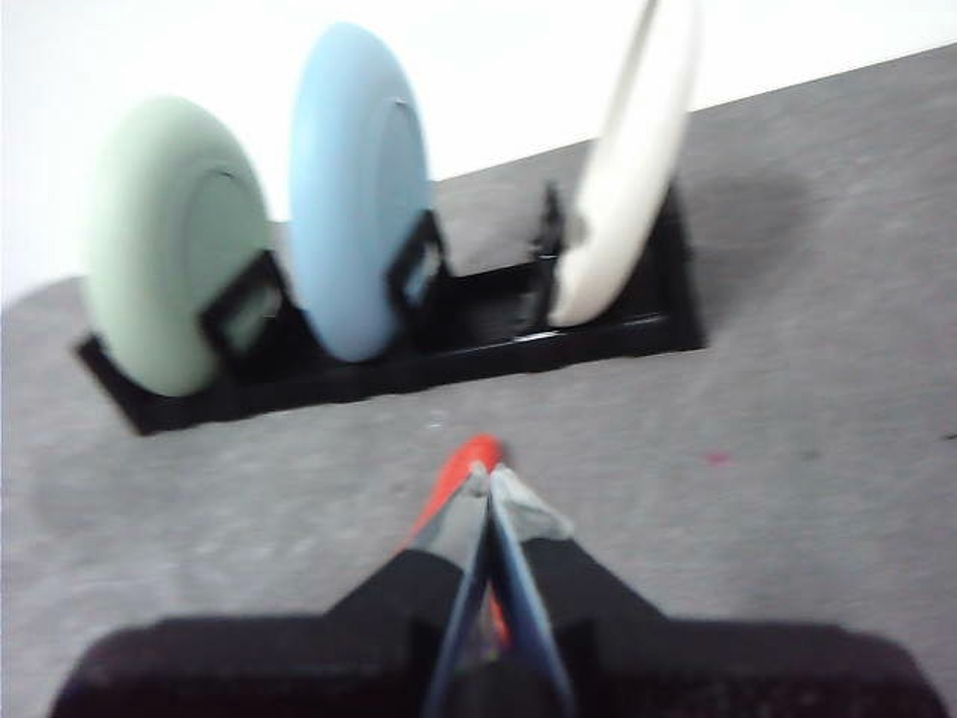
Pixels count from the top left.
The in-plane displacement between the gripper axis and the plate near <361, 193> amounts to six centimetres to the left and three centimetres up.
